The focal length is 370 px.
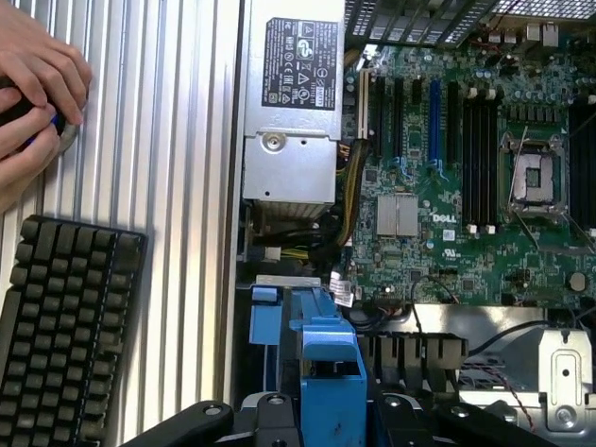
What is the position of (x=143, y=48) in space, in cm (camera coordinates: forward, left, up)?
(41.9, 17.6, 19.8)

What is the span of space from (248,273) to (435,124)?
0.267 m

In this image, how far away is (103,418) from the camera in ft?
1.181

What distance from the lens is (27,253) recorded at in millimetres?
361

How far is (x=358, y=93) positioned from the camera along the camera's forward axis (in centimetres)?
39.6

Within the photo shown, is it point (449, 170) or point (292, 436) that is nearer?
point (292, 436)

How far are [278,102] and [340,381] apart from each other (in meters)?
0.191

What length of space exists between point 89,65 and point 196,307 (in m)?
0.290

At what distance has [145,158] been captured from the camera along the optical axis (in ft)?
1.346

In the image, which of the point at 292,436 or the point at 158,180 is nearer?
the point at 292,436

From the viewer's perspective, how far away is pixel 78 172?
0.405 meters

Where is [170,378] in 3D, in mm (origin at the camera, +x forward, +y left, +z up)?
(398, 139, -168)

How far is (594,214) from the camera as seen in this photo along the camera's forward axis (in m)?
0.404

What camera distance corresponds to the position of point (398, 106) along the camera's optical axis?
0.401 metres

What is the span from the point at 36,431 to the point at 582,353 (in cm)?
50.5

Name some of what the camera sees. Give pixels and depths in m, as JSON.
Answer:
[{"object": "ribbed tabletop", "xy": [173, 185], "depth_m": 0.410}]

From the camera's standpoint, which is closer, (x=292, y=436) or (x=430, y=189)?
(x=292, y=436)

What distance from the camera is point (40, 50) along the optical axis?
1.214 feet
